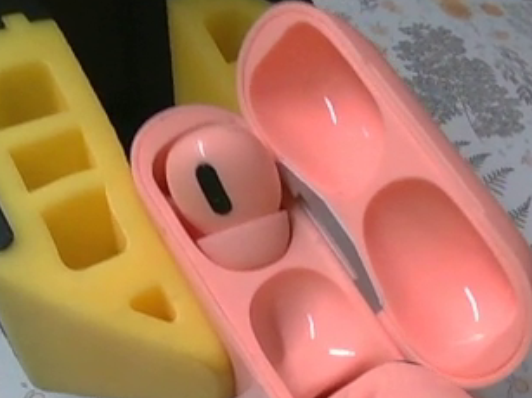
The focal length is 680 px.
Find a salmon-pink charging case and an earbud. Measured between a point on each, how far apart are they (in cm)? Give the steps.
Salmon-pink charging case: at (352, 386), depth ≈ 8.9 cm
Earbud: at (220, 173), depth ≈ 9.0 cm
Difference in the image plane ≈ 3.3 cm
Depth difference = 9.0 - 8.9 = 0.1 cm
Distance = sqrt(difference in the image plane^2 + depth difference^2) = sqrt(3.3^2 + 0.1^2) = 3.3 cm
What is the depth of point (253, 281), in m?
0.094
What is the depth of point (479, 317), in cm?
8.8
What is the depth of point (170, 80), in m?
0.127
